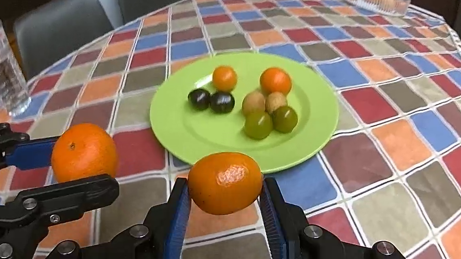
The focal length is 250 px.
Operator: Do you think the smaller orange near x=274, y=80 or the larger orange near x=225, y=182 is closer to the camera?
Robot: The larger orange.
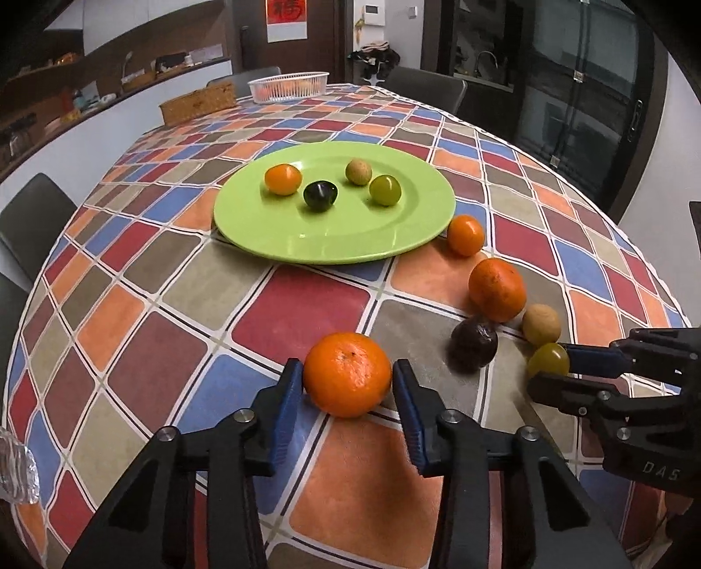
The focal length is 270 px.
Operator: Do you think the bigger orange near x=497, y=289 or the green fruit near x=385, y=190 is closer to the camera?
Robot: The bigger orange.
